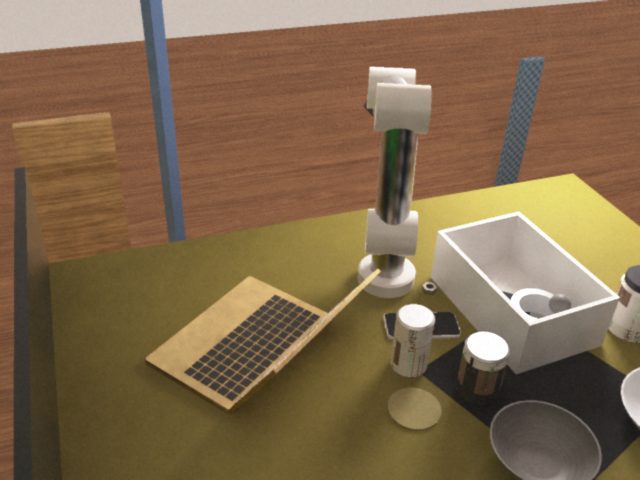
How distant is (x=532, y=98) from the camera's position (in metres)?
3.15

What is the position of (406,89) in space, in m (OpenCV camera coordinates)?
(0.158, -0.274, 1.264)

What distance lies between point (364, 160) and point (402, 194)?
8.202 ft

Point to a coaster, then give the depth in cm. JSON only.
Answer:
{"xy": [414, 409], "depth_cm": 117.8}

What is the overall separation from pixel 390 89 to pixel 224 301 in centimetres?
52.0

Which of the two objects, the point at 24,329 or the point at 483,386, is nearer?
the point at 24,329

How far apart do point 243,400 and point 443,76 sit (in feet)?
13.33

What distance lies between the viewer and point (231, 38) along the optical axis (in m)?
5.28

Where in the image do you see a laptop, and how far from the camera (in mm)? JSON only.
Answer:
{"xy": [242, 342], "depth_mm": 1284}

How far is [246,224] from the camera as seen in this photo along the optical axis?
128.57 inches

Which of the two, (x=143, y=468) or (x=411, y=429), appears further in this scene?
(x=411, y=429)

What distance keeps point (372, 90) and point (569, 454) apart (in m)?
0.81

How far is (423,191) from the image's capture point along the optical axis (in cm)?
355.6

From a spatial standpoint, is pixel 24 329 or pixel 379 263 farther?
pixel 379 263

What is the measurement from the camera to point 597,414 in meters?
1.19

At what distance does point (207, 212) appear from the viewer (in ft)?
10.95

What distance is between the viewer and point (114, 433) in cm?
112.3

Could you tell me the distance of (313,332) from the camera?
3.566 ft

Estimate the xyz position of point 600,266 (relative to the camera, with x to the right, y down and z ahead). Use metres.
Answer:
(0.618, 0.058, 1.528)
